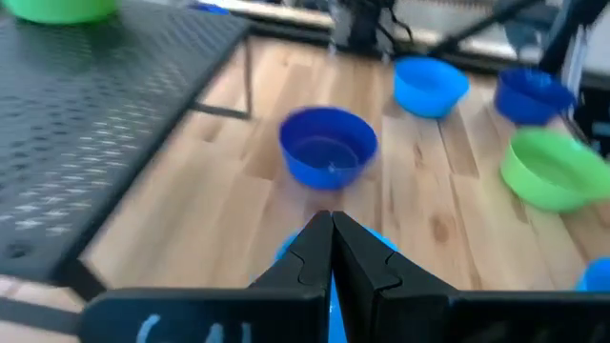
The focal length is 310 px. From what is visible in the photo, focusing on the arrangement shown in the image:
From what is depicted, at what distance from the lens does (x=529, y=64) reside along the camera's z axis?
0.608m

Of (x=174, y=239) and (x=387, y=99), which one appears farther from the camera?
(x=387, y=99)

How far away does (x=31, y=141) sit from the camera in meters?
0.201

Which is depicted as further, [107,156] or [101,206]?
[107,156]

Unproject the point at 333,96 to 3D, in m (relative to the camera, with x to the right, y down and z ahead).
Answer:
(0.044, -0.130, 0.515)

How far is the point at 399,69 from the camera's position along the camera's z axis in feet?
1.715

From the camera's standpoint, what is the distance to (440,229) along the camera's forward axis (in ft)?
1.150

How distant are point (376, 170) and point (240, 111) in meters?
0.217

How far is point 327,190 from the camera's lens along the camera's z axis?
0.371m

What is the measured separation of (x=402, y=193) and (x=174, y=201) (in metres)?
0.268

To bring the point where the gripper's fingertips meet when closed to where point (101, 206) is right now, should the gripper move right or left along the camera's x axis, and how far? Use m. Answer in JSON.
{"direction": "left", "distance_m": 0.126}

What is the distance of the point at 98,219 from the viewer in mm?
171

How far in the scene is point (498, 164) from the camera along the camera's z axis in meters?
0.434

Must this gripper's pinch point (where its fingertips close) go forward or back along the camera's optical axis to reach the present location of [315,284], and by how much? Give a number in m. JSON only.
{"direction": "back", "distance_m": 0.051}

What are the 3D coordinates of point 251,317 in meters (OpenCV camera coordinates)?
(-0.006, 0.016, 0.035)

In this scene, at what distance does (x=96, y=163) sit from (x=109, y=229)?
6.02 inches

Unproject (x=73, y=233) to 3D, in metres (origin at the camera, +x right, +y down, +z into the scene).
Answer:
(-0.121, 0.031, 0.159)

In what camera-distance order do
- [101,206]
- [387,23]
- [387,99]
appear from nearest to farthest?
[101,206], [387,99], [387,23]

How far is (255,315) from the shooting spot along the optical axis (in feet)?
0.115

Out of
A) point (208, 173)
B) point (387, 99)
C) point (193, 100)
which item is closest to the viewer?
point (193, 100)

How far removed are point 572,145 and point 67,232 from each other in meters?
0.543

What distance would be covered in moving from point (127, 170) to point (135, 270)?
5.58 inches

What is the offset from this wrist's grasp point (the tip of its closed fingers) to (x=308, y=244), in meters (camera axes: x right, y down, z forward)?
(-0.010, -0.002, -0.032)

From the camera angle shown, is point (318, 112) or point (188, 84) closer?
point (188, 84)

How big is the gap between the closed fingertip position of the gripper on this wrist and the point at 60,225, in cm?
15.0

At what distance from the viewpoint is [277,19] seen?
2.182 ft

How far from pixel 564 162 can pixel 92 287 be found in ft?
1.755
